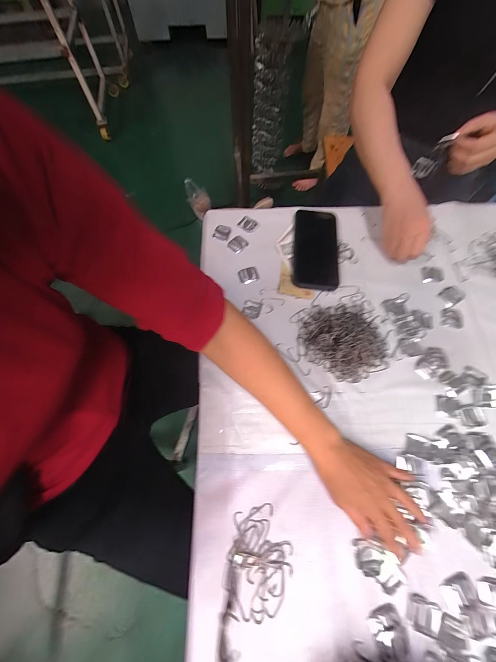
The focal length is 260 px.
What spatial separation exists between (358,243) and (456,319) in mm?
211

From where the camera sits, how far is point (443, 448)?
0.358 m

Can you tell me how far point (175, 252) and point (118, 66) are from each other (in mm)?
2538

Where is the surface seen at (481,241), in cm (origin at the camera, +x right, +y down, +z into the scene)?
(45.2, -17.3, 50.0)

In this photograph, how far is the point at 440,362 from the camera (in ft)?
1.327

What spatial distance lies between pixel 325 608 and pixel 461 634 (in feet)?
0.493

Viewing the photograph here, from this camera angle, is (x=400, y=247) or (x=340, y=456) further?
(x=400, y=247)

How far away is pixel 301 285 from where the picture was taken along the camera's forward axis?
43.7 centimetres

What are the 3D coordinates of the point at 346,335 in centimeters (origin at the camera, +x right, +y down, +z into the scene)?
(14.4, 0.6, 38.1)

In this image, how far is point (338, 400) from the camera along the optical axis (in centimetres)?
38.2

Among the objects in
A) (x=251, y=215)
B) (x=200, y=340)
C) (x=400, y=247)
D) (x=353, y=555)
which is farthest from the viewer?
(x=251, y=215)

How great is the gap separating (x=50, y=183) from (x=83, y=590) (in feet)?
4.410

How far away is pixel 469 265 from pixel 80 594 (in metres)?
1.506

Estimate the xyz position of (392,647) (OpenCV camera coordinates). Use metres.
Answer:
(0.158, 0.346, 0.283)

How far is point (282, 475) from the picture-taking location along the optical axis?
0.345 m

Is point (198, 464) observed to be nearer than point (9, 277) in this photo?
No

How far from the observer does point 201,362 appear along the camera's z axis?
402 mm

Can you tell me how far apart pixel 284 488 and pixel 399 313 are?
32.7 centimetres

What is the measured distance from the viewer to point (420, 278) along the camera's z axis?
1.541ft

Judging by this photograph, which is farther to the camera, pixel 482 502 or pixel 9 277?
pixel 482 502

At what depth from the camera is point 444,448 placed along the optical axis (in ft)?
1.175

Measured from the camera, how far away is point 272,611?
11.73 inches

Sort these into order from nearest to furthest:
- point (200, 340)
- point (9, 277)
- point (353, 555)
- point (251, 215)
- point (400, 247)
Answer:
point (9, 277), point (200, 340), point (353, 555), point (400, 247), point (251, 215)
